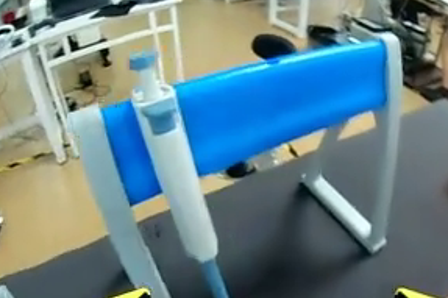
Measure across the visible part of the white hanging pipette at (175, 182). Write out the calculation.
Real size ≈ 2.4 cm
Opposite edges: (161, 187), (199, 176)
Size in pixels = √((199 − 161)² + (187 − 176)²) = 40 px
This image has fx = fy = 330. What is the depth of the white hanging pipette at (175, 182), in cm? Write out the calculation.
Distance = focal length × real size ÷ size in pixels = 330 × 2.4 ÷ 40 = 19.8 cm
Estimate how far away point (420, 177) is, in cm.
54.7
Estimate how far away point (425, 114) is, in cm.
69.5
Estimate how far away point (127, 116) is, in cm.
19.2
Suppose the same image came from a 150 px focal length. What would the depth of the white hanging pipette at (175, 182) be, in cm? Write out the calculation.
Distance = focal length × real size ÷ size in pixels = 150 × 2.4 ÷ 40 = 9.0 cm
